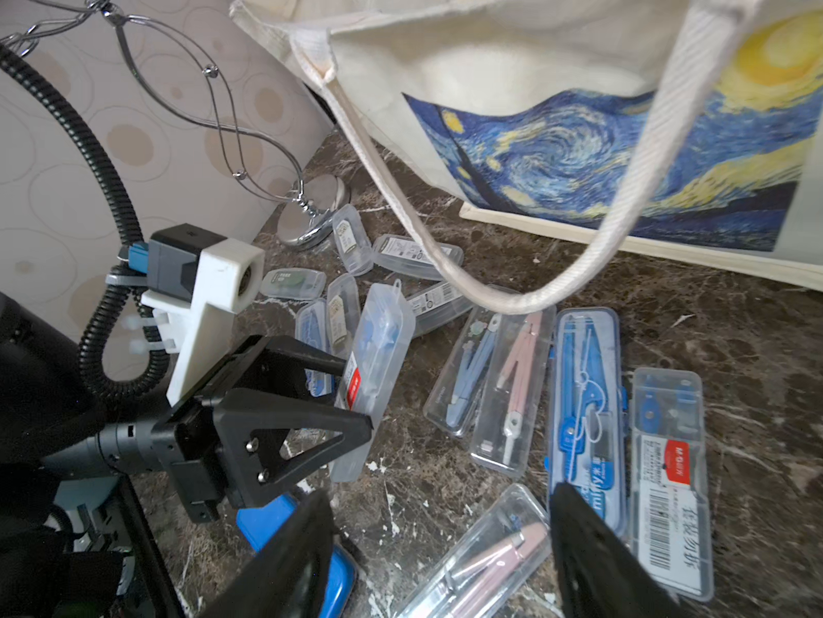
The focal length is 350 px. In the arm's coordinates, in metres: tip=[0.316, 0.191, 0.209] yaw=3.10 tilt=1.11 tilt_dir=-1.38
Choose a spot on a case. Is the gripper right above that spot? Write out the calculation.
Case: at (668, 487)
Spot straight below the gripper: (560, 537)
Gap right in the image ≈ 0.073 m
Gap up in the image ≈ 0.023 m
Image right, in the arm's axes = (cos(yaw), sin(yaw)) = (cos(3.10), sin(3.10)) = (-0.999, 0.042)
Image up, in the arm's axes = (-sin(yaw), cos(yaw)) = (-0.042, -0.999)
Move = gap right * image right + gap up * image up = 0.073 * (-0.999, 0.042) + 0.023 * (-0.042, -0.999) = (-0.074, -0.020) m
Target = tip + move = (0.316, 0.191) + (-0.074, -0.020) = (0.242, 0.171) m
Distance to move = sqrt((-0.074)^2 + (-0.020)^2) = 0.077 m
Lined up (within 0.02 m)? 0.077 >= 0.02, so no
